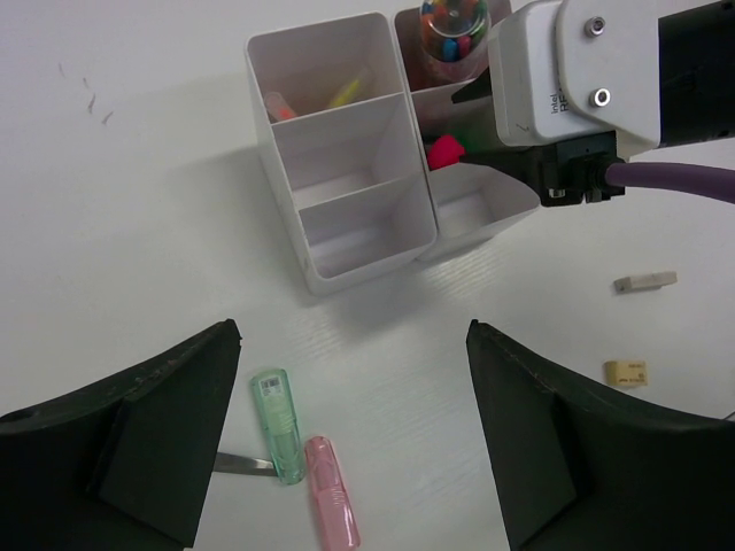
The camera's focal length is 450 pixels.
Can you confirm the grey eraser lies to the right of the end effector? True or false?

True.

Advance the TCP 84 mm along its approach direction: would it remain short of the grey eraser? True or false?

True.

